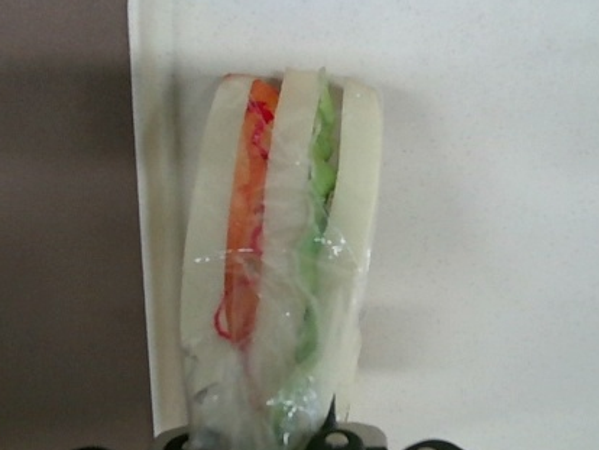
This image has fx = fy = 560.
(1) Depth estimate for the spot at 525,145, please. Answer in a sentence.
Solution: In camera coordinates, the spot at 525,145 has a depth of 19.2 cm.
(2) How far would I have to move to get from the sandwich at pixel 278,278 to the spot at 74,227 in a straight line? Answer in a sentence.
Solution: The sandwich at pixel 278,278 and the spot at 74,227 sit about 11.7 cm from each other.
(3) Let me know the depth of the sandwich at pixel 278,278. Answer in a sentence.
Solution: In camera coordinates, the sandwich at pixel 278,278 has a depth of 12.6 cm.
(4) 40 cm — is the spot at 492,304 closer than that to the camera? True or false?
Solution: True
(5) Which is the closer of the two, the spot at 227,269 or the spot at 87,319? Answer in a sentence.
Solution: The spot at 227,269 and the spot at 87,319 differ in depth, and the closer of them is the spot at 227,269.
